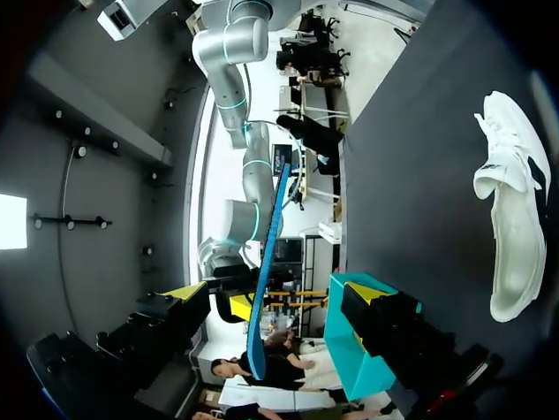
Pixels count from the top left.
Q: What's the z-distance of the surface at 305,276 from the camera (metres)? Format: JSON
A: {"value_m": 2.62}
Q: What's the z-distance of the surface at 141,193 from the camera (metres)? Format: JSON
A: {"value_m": 2.39}
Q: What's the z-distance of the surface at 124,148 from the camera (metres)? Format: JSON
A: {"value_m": 1.72}
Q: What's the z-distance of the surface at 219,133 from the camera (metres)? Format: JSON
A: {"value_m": 3.22}
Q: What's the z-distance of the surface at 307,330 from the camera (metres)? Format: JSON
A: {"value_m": 2.69}
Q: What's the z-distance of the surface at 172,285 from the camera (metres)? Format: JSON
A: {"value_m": 2.70}
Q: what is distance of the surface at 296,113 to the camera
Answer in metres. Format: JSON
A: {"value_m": 2.99}
